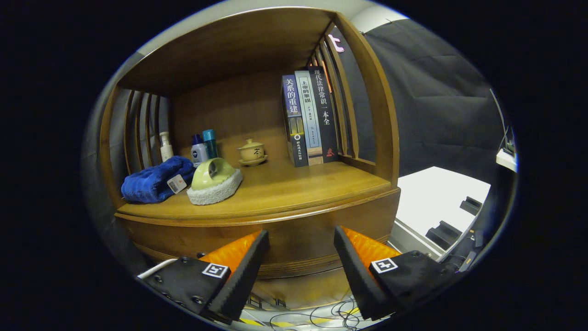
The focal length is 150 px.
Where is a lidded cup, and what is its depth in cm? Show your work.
Location: (251, 151)
Edges: (240, 155), (264, 148)
Size in the image = √((264 − 240)² + (155 − 148)²) = 25 px
True size ≈ 7.3 cm
Depth = focal length × true size / size in the image = 150 × 7.3 / 25 = 43.8 cm
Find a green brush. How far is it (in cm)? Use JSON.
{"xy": [215, 181], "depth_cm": 19.2}
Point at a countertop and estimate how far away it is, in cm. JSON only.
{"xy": [294, 188], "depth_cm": 21.0}
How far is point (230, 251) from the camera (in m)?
0.093
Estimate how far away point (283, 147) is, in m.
0.519
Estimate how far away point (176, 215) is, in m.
0.147
